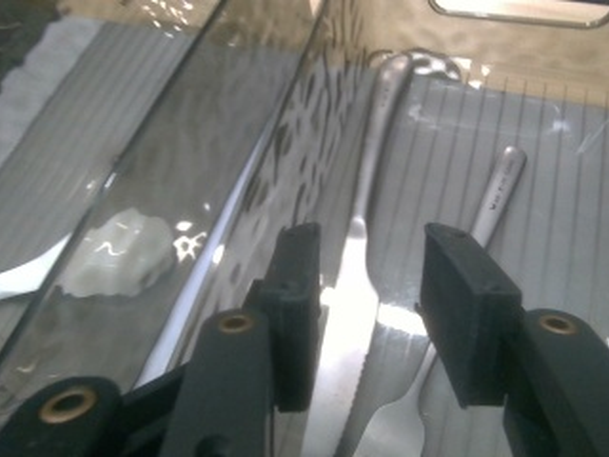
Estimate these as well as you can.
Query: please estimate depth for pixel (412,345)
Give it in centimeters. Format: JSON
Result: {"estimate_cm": 18.0}
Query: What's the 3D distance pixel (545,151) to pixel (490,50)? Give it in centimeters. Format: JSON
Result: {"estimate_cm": 6.3}
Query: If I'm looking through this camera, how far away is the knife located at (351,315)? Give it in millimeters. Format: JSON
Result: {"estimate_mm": 189}
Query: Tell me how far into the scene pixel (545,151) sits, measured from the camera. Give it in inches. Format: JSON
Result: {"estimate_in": 7.9}
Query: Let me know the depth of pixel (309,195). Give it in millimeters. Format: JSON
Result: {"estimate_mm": 196}
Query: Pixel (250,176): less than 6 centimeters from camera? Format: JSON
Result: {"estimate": false}
